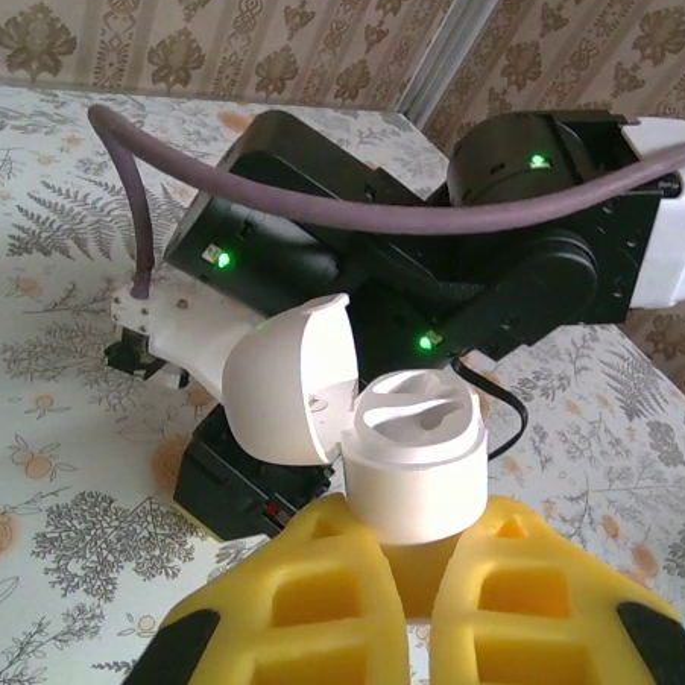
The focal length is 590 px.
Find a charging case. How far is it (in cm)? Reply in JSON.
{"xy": [415, 445], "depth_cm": 7.7}
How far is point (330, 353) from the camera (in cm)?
9.4
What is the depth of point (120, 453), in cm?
34.4
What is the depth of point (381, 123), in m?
0.864
